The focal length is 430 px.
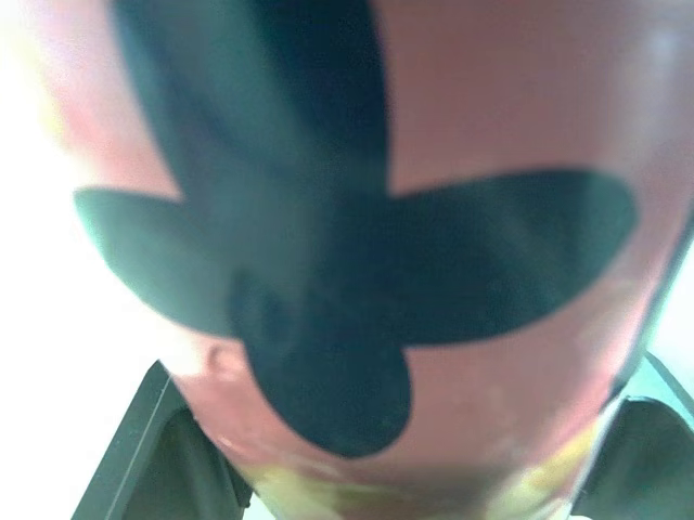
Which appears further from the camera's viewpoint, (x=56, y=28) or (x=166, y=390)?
(x=166, y=390)

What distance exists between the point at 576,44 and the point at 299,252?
0.144ft

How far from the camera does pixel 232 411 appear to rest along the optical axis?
78 millimetres

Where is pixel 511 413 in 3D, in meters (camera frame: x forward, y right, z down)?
(0.073, 0.028, 0.027)

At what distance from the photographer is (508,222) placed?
0.192ft

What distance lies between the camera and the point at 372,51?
0.05m

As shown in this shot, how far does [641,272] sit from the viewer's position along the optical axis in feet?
0.23

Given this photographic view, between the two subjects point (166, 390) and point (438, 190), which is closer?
point (438, 190)

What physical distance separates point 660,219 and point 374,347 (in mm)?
48

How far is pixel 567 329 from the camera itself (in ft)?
0.22

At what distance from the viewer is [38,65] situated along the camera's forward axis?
61 mm

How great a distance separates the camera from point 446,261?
0.06m

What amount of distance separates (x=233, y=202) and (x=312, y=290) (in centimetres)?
1.7

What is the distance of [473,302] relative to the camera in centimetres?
6.3

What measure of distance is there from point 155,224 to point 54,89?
2.4 centimetres

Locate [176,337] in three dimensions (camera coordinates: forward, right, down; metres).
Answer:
(0.076, -0.031, 0.014)

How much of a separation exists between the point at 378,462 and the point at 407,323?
3.1cm

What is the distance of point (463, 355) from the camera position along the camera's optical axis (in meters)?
0.07

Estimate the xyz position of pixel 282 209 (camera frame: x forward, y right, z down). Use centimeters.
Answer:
(6.0, -0.9, -0.7)

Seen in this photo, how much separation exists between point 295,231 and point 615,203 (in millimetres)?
46
